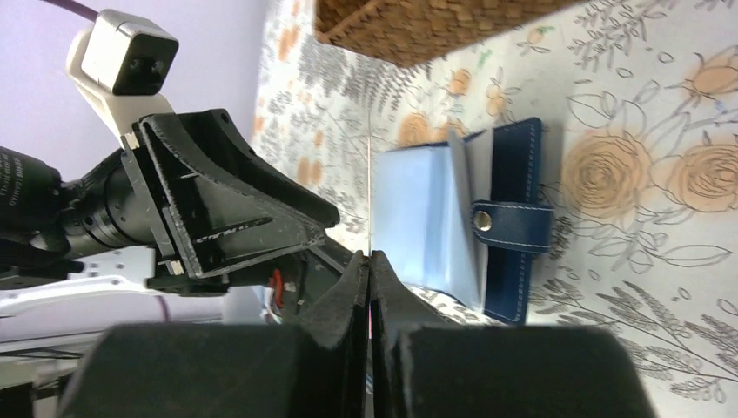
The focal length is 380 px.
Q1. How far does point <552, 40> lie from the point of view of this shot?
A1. 199 millimeters

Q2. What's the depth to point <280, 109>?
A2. 555 millimeters

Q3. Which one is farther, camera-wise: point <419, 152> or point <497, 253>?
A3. Point <419, 152>

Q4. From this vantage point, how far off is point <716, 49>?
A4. 142 millimeters

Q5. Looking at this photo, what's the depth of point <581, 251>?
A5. 181 millimeters

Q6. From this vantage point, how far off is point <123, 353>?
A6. 32 millimeters

